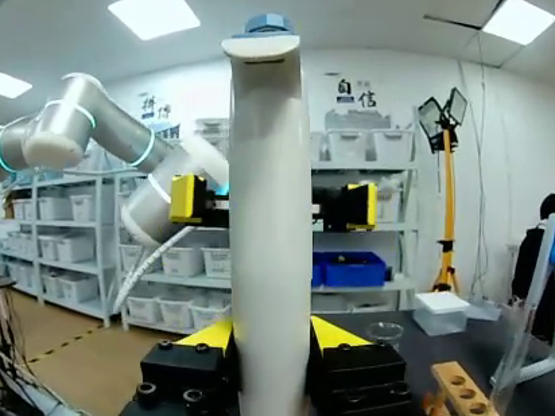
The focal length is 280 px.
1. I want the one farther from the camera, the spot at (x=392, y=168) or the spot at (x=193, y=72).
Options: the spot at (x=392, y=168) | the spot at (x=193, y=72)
the spot at (x=193, y=72)
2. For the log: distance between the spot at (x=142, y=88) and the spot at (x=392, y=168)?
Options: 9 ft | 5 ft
9 ft
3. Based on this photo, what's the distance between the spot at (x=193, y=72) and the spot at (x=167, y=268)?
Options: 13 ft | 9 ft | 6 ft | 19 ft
6 ft
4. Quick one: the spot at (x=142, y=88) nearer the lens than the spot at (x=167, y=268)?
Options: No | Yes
No
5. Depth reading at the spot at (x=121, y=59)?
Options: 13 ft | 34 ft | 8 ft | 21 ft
8 ft
